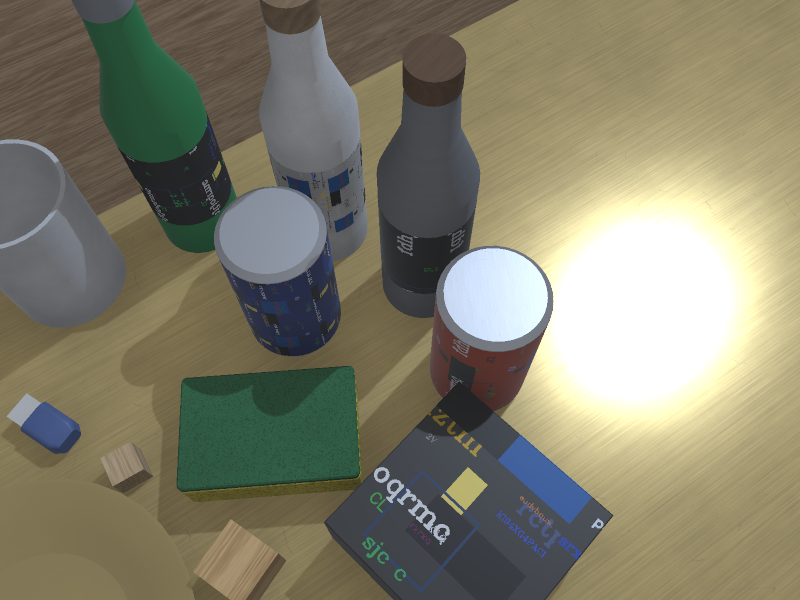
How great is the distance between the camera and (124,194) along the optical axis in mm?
1078

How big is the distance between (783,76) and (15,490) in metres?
0.667

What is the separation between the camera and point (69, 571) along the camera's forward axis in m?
0.475

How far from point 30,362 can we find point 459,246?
315 millimetres

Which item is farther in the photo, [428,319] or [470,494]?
[428,319]

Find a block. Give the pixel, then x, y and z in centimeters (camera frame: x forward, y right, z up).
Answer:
(239, 564), at (44.6, -9.4, -15.5)

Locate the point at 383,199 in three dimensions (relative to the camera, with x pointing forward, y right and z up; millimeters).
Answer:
(439, -9, 58)

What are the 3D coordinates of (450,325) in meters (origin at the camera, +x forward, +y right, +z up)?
(0.420, 0.028, -0.014)

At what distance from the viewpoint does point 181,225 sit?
0.541m

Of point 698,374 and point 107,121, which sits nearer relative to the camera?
point 107,121

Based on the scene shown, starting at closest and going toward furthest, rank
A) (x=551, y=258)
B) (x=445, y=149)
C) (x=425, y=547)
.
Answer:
(x=445, y=149)
(x=425, y=547)
(x=551, y=258)

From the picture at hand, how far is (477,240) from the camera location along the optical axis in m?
0.581

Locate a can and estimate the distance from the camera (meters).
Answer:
(280, 268), 0.433 meters

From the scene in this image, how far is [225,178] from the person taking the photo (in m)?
0.536

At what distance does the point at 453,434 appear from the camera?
1.491 ft

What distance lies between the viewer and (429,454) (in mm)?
449

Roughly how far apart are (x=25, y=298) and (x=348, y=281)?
0.719ft

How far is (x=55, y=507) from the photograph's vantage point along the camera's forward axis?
480 millimetres

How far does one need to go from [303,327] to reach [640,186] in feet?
0.963
